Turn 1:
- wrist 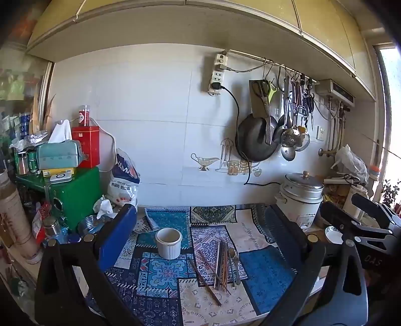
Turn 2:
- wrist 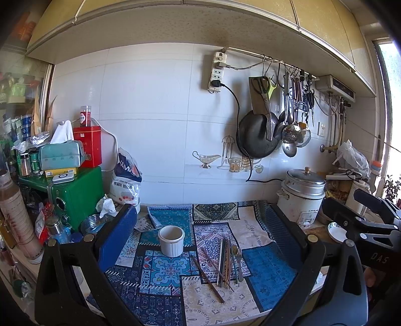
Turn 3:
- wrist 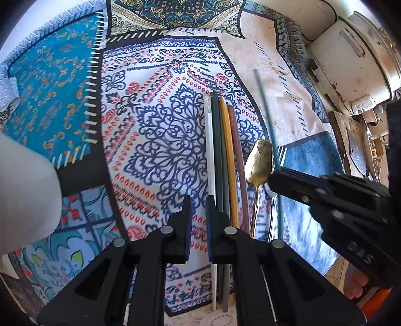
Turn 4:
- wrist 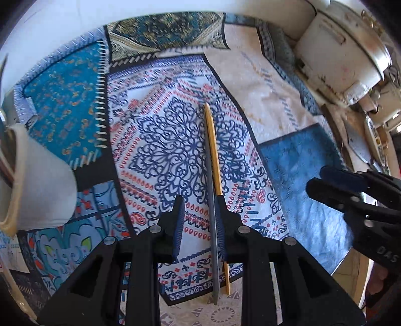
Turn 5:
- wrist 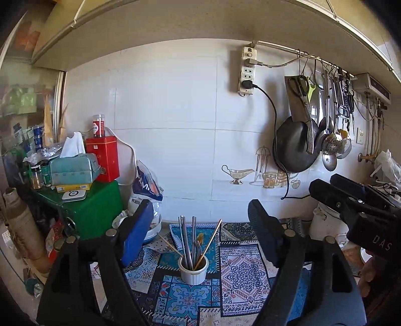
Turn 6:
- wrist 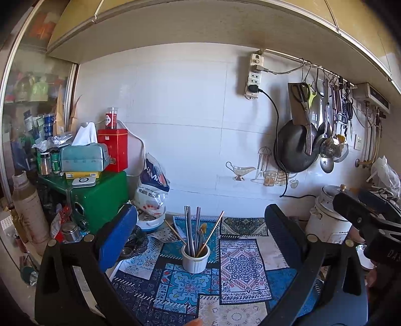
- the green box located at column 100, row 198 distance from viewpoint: 47.1 centimeters
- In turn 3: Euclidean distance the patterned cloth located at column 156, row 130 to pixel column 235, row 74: 13.4 centimeters
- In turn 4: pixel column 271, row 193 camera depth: 17.6 centimeters
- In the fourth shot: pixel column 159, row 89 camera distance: 18.9 centimeters
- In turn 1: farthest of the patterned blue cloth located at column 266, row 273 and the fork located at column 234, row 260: The fork
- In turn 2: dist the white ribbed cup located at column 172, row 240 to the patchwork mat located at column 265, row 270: 35.7 centimeters
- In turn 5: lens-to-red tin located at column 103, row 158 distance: 54.6 centimeters
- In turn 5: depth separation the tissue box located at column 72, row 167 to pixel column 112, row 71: 11.5 centimeters
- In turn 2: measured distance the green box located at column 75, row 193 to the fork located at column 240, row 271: 65.5 centimeters
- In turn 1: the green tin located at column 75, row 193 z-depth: 42.4 centimeters
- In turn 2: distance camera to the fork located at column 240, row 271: 42.5 centimeters
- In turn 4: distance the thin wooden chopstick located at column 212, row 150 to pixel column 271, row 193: 9.2 centimeters
